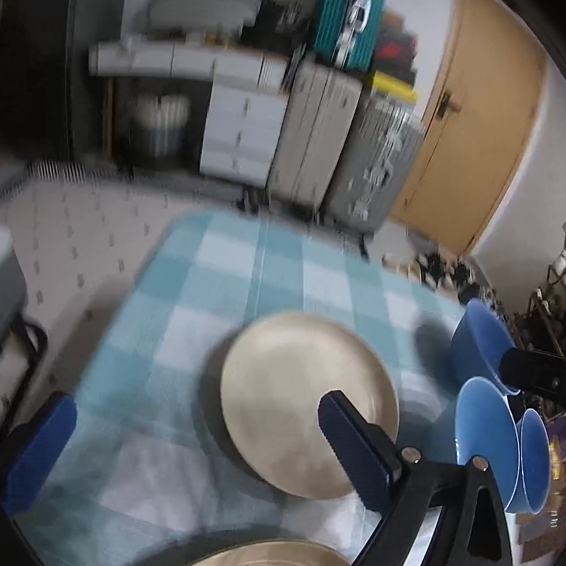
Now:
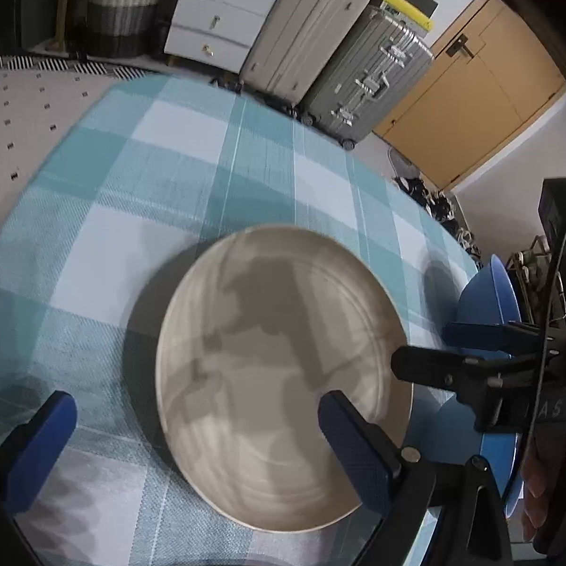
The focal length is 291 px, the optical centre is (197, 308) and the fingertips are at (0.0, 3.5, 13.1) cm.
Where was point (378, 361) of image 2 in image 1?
[371, 394]
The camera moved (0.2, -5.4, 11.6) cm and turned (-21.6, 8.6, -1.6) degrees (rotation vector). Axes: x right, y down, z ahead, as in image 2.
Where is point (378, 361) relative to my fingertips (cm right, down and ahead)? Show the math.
In image 1: (371, 394)
Lens distortion: too large to triangulate
Depth ≈ 19.7 cm
Right of the camera ≈ 14.5 cm
Down from the camera ≈ 4.2 cm
From the fingertips = (right, down, depth) - fingertips = (14.5, 4.2, 19.7) - (0.0, 3.5, 13.1) = (14.5, 0.7, 6.6) cm
If I closed now, would that point be between the fingertips? no
